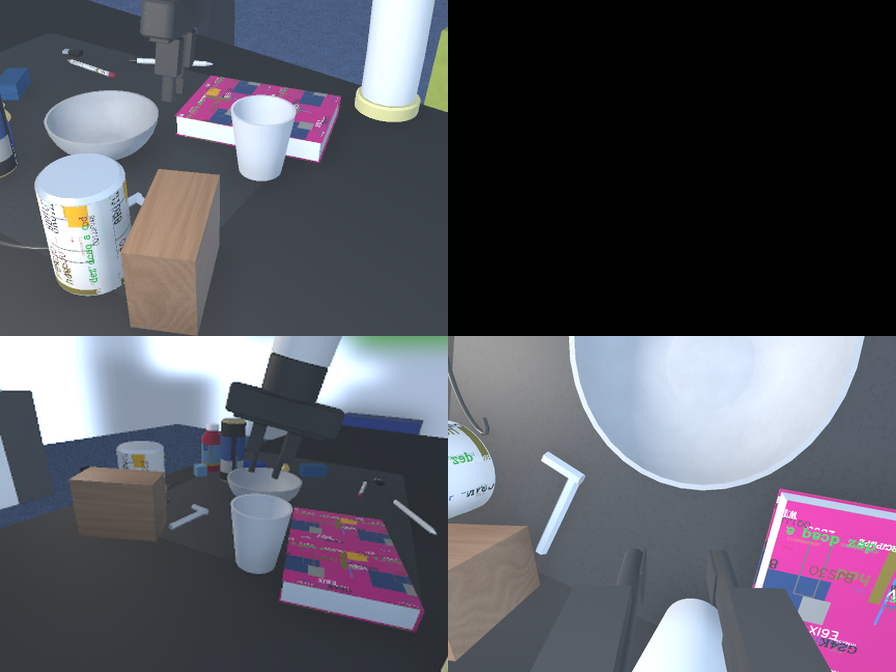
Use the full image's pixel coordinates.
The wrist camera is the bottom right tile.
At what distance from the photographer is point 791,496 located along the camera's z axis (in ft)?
0.605

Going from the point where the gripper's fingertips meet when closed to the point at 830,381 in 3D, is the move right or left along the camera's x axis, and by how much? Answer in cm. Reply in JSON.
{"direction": "right", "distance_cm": 7.4}

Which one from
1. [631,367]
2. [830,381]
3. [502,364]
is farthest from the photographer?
[502,364]

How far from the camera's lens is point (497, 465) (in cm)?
23.1

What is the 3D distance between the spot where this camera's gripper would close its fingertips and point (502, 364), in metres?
0.194

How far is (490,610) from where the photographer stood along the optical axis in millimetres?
206

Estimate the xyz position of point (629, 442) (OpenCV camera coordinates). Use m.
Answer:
(-0.025, -0.036, 0.168)

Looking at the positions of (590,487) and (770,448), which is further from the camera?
(590,487)

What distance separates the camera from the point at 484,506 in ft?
0.807

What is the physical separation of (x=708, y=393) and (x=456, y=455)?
178 mm

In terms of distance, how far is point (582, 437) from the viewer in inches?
8.26

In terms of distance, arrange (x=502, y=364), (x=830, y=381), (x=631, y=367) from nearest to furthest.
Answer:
1. (x=830, y=381)
2. (x=631, y=367)
3. (x=502, y=364)

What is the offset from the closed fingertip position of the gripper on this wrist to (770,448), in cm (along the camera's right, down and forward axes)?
(5.2, -5.7, 3.0)

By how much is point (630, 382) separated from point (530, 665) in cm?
29.7

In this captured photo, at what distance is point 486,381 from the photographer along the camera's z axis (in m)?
0.211

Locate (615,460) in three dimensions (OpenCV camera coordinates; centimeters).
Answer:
(-4.2, -3.2, 21.0)

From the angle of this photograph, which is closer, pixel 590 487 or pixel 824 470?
pixel 824 470

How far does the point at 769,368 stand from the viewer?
0.168 m

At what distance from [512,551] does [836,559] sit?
232mm

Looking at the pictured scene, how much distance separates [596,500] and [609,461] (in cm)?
3.3

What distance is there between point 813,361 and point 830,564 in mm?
116

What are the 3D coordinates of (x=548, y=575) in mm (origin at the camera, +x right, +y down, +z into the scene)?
(-111, 64, 255)

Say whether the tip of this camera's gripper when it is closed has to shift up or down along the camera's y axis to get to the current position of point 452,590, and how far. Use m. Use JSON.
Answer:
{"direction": "down", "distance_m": 0.027}

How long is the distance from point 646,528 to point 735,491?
0.073 metres

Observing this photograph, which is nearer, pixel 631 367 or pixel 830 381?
pixel 830 381

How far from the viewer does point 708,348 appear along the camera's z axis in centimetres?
17.2

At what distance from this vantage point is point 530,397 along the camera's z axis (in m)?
0.208
